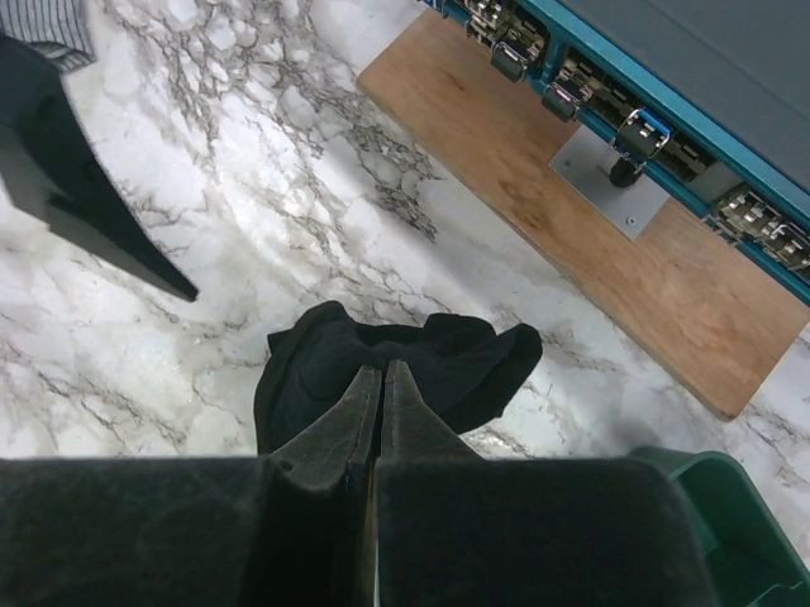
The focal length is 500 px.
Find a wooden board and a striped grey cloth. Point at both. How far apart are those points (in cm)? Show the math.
Wooden board: at (699, 306), depth ≈ 43.1 cm
Striped grey cloth: at (52, 25), depth ≈ 39.9 cm
Offset in the image plane ≈ 59.0 cm
Depth offset = 43.1 − 39.9 = 3.2 cm
Total distance = √(offset in the image plane² + depth offset²) = √(59.0² + 3.2²) = 59.1 cm
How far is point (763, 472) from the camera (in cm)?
43.6
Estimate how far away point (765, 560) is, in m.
0.38
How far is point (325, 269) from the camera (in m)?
0.42
